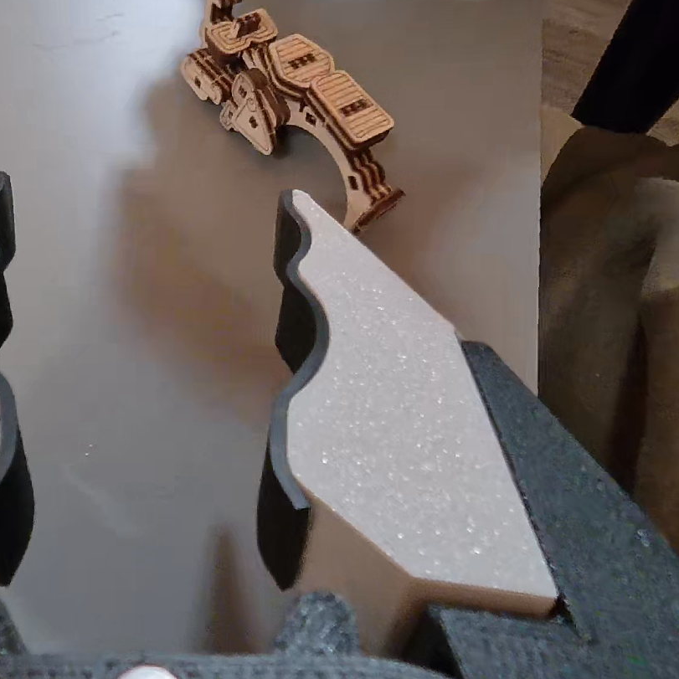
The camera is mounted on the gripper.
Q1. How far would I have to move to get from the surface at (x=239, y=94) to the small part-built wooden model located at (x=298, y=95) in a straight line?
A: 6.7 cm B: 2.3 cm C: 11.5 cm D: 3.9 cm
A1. B

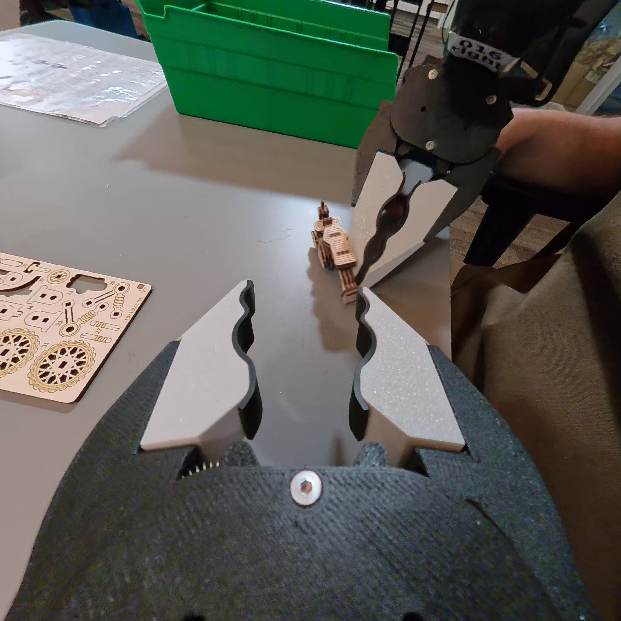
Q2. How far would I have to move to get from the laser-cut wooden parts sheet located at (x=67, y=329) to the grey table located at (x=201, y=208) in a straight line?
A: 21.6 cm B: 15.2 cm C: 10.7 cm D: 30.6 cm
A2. B

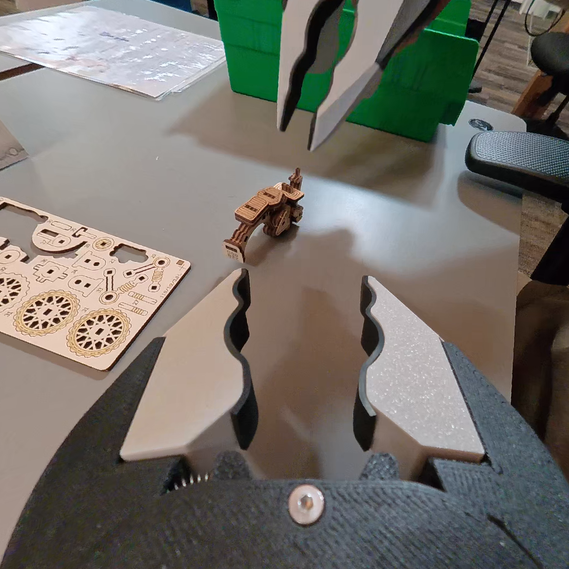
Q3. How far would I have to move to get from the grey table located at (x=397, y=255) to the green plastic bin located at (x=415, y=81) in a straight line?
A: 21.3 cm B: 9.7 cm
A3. A

